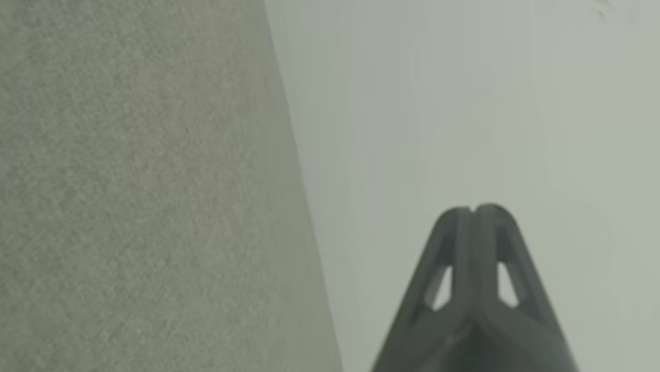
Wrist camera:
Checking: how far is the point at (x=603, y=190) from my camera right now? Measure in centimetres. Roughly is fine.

Around 62 cm

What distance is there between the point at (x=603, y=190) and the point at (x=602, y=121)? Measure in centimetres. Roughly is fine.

Around 8 cm

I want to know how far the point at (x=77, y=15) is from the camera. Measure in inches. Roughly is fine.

Around 9 in

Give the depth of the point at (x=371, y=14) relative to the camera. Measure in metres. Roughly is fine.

Around 0.58 m

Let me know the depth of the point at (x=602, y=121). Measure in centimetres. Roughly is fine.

Around 58 cm

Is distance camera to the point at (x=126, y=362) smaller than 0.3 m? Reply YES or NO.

YES

